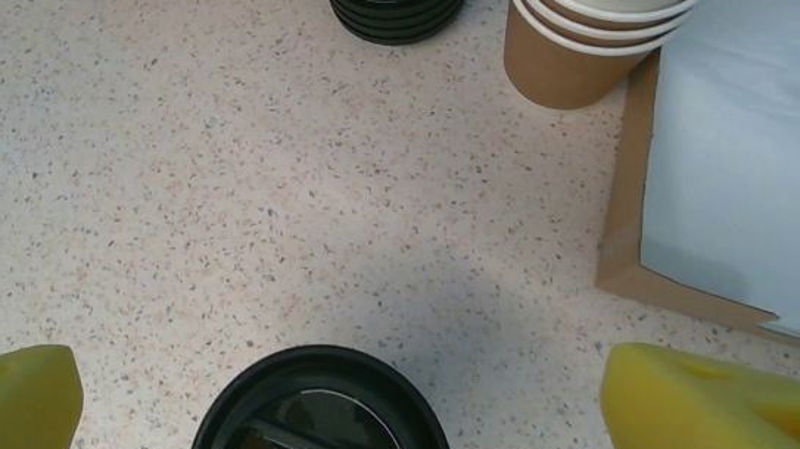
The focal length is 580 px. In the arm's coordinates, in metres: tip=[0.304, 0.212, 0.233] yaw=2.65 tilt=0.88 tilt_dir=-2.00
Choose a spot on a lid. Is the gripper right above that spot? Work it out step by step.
Lid: pixel (320, 426)
Where the gripper would land: (364, 393)
Error right in the image ≈ -0.014 m
Error up in the image ≈ -0.010 m
Image right, in the arm's axes = (cos(yaw), sin(yaw)) = (cos(2.65), sin(2.65)) = (-0.882, 0.472)
Image up, in the arm's axes = (-sin(yaw), cos(yaw)) = (-0.472, -0.882)
Move = error right × image right + error up × image up = -0.014 × (-0.882, 0.472) + (-0.010) × (-0.472, -0.882) = (0.017, 0.002) m
Goal = tip + move = (0.304, 0.212) + (0.017, 0.002) = (0.321, 0.214) m
Distance to move = √(0.017² + 0.002²) = 0.017 m
Lined up (within 0.02 m)? 0.017 < 0.02, so yes
